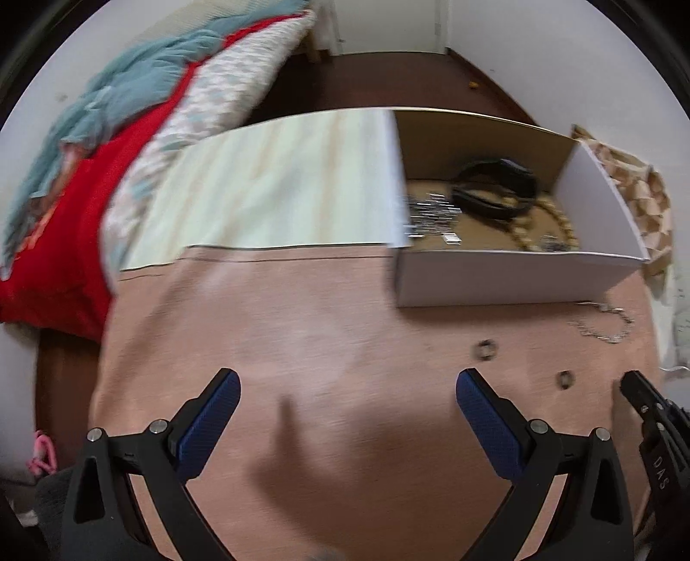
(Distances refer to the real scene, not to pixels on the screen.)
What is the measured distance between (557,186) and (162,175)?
0.454 m

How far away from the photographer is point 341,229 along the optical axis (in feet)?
0.644

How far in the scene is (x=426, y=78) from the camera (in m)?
1.146

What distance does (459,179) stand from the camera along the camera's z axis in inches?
7.49

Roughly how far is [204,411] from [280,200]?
0.594 feet

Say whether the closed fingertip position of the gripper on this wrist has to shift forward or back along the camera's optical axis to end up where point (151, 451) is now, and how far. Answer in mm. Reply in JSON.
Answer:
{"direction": "back", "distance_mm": 81}

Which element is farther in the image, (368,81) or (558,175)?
(368,81)

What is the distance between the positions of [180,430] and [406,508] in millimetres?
134

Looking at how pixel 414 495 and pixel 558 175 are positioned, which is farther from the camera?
pixel 558 175

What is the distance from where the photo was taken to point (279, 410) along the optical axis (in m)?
0.150

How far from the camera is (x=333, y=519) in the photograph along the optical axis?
118mm

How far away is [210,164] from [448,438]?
35.2 centimetres

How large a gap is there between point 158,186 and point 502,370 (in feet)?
1.334

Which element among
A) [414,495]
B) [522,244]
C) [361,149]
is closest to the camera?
[414,495]

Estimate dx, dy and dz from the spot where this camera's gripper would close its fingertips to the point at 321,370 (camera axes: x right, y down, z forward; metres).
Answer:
(-0.015, 0.013, 0.027)

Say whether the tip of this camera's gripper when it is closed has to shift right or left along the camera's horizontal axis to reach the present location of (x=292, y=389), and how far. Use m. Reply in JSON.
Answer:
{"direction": "left", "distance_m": 0.034}

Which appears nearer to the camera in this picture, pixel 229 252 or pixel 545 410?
pixel 545 410

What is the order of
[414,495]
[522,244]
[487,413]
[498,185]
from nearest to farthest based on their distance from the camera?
[487,413], [414,495], [522,244], [498,185]

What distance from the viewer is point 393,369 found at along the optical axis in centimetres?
15.3

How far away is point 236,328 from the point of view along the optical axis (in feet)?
0.569

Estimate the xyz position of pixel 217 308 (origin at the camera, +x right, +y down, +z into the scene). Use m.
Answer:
(-0.096, 0.012, 0.180)

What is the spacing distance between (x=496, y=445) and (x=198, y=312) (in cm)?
20.1

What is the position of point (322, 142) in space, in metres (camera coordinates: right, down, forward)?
(-0.025, -0.155, 0.240)

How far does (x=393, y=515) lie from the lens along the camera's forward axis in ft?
0.380

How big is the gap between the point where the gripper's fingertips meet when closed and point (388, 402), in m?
0.042

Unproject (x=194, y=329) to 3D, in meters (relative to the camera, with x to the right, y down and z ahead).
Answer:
(-0.114, 0.028, 0.174)

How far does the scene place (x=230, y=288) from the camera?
185 mm
